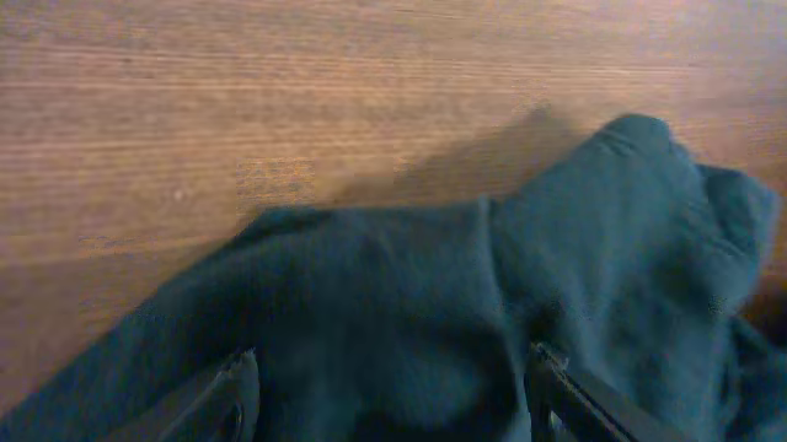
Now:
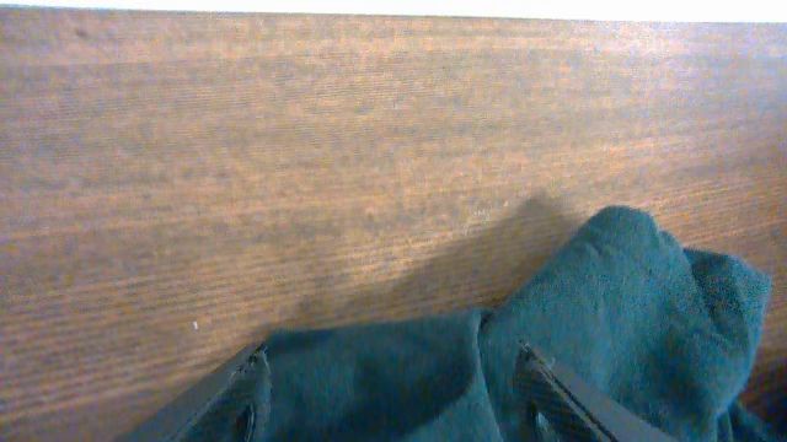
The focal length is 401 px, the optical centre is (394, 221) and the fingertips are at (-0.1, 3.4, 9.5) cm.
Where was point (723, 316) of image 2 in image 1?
[733, 229]
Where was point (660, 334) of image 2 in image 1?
[670, 242]
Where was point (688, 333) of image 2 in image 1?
[698, 241]
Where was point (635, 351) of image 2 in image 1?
[644, 254]
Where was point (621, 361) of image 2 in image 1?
[631, 261]
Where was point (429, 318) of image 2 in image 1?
[434, 204]
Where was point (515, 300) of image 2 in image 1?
[527, 187]
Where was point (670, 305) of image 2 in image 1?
[681, 214]
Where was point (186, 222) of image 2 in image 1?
[170, 91]
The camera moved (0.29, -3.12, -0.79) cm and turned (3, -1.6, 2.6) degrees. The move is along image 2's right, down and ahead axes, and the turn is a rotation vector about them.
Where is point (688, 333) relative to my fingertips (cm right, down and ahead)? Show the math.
In image 1: (698, 241)
Lens distortion: small
Without the rotation = (698, 241) rotated by (-3, 1.6, -2.6) degrees = (718, 248)
Shift in y = 248 - 333 = -85 px
Pixels from centre = 248 - 221 = 27 px
Depth = (focal length · move down - pixels from centre · move ahead) / shift = (401 · (-3.12) - 27 · (-0.79)) / (-85) = (-1251.12 - (-21.33)) / (-85) = -1229.79 / (-85) = 14.5 cm
Right of the camera ≈ 10.8 cm
Down from the camera ≈ 4.1 cm
From the fingertips = (right, down, depth) - fingertips = (10.8, 4.1, 14.5) - (-0.1, 3.4, 9.5) = (10.9, 0.7, 5.0) cm
Would closing now pinch that exact spot? no
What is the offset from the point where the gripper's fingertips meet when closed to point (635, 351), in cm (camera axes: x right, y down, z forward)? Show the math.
In image 1: (644, 254)
Lens distortion: small
Without the rotation = (644, 254) rotated by (-3, 1.6, -2.6) degrees = (663, 264)
Shift in y = 264 - 351 = -87 px
Pixels from centre = 264 - 221 = 43 px
Depth = (focal length · move down - pixels from centre · move ahead) / shift = (401 · (-3.12) - 43 · (-0.79)) / (-87) = (-1251.12 - (-33.97)) / (-87) = -1217.15 / (-87) = 14.0 cm
Right of the camera = (x - centre x) · depth / focal length = (635 - 394) · 14.0 / 401 = 8.4 cm
Down from the camera = (y - centre y) · depth / focal length = (351 - 221) · 14.0 / 401 = 4.5 cm
From the fingertips = (right, down, depth) - fingertips = (8.4, 4.5, 14.0) - (-0.1, 3.4, 9.5) = (8.5, 1.1, 4.5) cm
Would closing now pinch that exact spot? no
